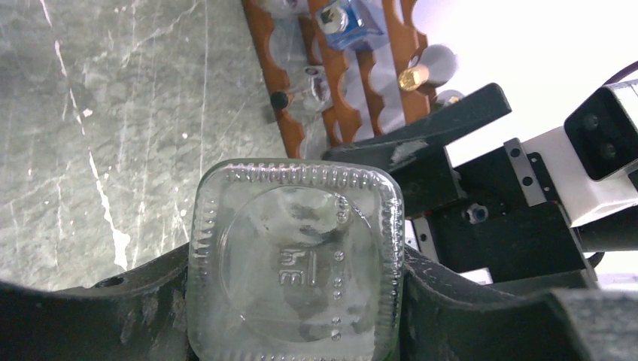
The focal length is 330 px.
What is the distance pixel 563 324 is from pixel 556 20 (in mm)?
847

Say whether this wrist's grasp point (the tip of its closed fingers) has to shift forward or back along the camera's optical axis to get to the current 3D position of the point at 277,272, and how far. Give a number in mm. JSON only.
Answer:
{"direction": "back", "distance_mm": 64}

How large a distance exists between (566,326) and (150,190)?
0.377 metres

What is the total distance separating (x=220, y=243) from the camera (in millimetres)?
86

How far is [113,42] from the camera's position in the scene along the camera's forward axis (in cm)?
33.0

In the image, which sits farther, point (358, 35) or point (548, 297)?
point (358, 35)

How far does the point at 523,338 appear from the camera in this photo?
0.040 metres

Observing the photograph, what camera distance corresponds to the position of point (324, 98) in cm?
62.2

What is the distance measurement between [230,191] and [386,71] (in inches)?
27.28

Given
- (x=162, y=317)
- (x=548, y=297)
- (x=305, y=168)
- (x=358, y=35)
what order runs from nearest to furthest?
1. (x=548, y=297)
2. (x=162, y=317)
3. (x=305, y=168)
4. (x=358, y=35)

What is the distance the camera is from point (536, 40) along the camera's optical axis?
67.5cm

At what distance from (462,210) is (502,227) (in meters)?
0.033

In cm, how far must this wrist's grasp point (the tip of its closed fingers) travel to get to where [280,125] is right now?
46.7

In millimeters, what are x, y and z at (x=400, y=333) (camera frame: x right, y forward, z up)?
(22, 84, -39)

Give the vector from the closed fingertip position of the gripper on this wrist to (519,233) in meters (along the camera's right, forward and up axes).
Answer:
(0.126, 0.042, -0.013)

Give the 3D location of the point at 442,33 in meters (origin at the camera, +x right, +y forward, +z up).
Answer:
(0.284, 0.740, 0.342)

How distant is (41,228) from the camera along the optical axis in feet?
0.843

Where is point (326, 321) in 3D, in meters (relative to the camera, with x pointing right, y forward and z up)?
(0.002, 0.083, -0.036)

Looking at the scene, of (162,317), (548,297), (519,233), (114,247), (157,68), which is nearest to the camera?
(548,297)

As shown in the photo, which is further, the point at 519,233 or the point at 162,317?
the point at 519,233

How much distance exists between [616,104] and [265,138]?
461mm

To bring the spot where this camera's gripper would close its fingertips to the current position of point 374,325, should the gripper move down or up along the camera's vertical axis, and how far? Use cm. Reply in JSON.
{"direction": "down", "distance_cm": 2.0}

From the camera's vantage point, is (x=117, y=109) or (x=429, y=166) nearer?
(x=429, y=166)

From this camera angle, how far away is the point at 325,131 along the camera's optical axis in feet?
2.586

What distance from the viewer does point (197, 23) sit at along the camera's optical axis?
442mm

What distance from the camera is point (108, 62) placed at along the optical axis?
323 millimetres

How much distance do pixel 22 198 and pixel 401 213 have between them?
29.8 centimetres
